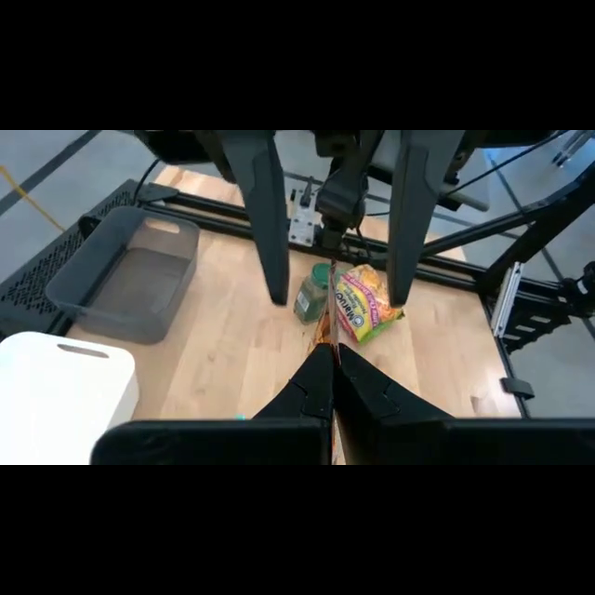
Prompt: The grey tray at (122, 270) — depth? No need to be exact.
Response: Approx. 49 cm

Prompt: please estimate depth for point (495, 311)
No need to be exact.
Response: Approx. 61 cm

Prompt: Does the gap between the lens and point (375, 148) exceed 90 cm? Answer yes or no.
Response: No

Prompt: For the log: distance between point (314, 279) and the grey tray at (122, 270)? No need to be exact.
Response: Approx. 32 cm

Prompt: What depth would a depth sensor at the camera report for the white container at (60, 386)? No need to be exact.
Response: Approx. 35 cm

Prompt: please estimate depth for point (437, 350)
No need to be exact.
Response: Approx. 54 cm

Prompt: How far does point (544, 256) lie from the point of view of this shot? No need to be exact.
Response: Approx. 243 cm

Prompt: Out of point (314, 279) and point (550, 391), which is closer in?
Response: Point (314, 279)

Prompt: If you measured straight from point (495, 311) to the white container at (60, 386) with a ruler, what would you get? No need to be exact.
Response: Approx. 73 cm

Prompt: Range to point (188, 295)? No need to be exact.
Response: Approx. 50 cm

